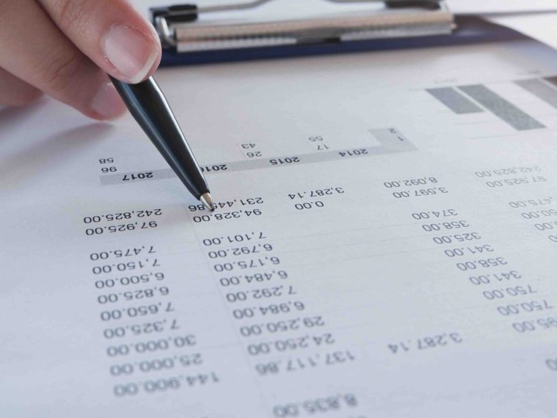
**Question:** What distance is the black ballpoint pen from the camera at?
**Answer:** It's about 333 millimeters away.

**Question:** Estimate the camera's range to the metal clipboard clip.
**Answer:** Depth: 399 millimeters.

